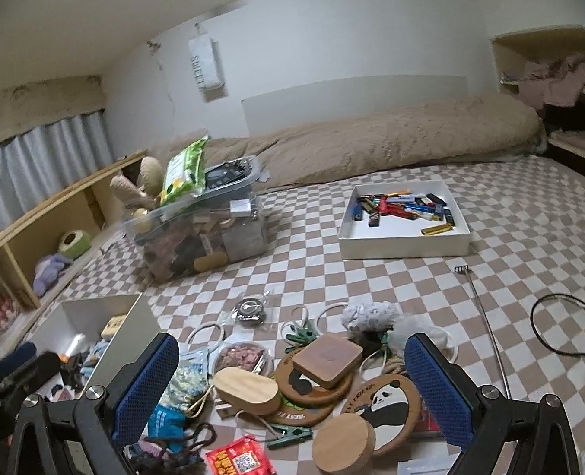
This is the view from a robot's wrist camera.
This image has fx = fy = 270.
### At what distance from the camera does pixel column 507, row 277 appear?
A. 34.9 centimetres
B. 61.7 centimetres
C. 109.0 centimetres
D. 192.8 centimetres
A

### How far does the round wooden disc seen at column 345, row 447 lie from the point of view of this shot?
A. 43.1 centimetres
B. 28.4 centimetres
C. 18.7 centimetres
C

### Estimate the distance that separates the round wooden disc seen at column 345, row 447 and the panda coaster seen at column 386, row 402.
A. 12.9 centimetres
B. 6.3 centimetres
B

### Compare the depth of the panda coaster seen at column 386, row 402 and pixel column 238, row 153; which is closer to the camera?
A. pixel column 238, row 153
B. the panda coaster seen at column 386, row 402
B

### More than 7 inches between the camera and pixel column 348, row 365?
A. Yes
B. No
A

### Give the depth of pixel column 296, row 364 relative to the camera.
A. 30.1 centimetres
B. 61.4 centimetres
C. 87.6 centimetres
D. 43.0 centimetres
A

